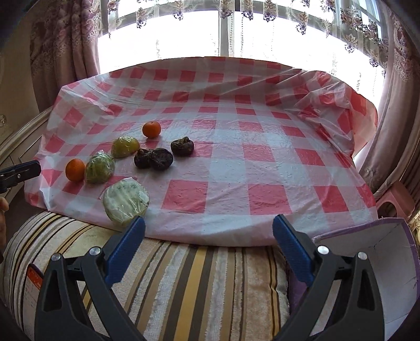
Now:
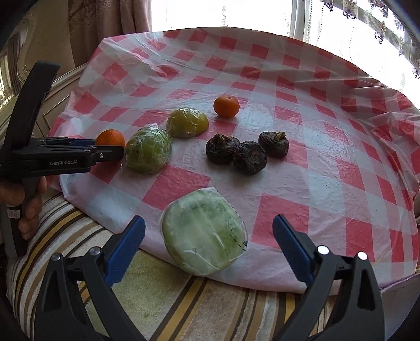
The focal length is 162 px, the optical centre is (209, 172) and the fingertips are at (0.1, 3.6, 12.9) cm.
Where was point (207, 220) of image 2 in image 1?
[125, 193]
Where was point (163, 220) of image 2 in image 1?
[103, 198]
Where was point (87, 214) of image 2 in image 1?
[64, 214]
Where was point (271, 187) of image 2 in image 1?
[178, 174]
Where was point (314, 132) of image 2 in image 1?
[225, 131]
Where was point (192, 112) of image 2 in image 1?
[126, 139]
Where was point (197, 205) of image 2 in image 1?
[121, 186]
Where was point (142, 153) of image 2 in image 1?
[95, 169]
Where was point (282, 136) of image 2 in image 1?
[185, 140]
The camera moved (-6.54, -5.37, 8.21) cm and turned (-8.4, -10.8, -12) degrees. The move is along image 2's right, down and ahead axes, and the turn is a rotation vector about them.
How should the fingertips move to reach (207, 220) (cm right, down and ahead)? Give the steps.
In image 1: (125, 193)
Lens distortion: large, but it mostly cancels out here
With the camera's turn undone = (125, 193) rotated by (8.4, 10.8, 12) degrees = (161, 155)
Parallax in y = 155 − 220 = -65 px
Pixels from centre = 155 − 172 = -17 px
Depth = (focal length × move down − pixels from centre × move ahead) / parallax = (162 × (-5.37) − (-17) × 8.21) / (-65) = (-869.94 − (-139.57)) / (-65) = -730.37 / (-65) = 11.2 cm
Right of the camera = (x − centre x) × depth / focal length = (207 − 209) × 11.2 / 162 = -0.1 cm
Down from the camera = (y − centre y) × depth / focal length = (220 − 172) × 11.2 / 162 = 3.3 cm
From the fingertips = (right, down, depth) − fingertips = (-0.1, 3.3, 11.2) − (0.1, 3.6, 12.9) = (-0.2, -0.3, -1.7) cm
Between the fingers? yes
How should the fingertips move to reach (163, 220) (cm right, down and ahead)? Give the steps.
In image 1: (103, 198)
Lens distortion: large, but it mostly cancels out here
With the camera's turn undone = (103, 198) rotated by (8.4, 10.8, 12) degrees = (142, 155)
Parallax in y = 155 − 220 = -65 px
Pixels from centre = 155 − 172 = -17 px
Depth = (focal length × move down − pixels from centre × move ahead) / parallax = (162 × (-5.37) − (-17) × 8.21) / (-65) = (-869.94 − (-139.57)) / (-65) = -730.37 / (-65) = 11.2 cm
Right of the camera ≈ -3.4 cm
Down from the camera ≈ 3.6 cm
From the fingertips = (right, down, depth) − fingertips = (-3.4, 3.6, 11.2) − (0.1, 3.6, 12.9) = (-3.5, 0.0, -1.7) cm
Between the fingers? maybe
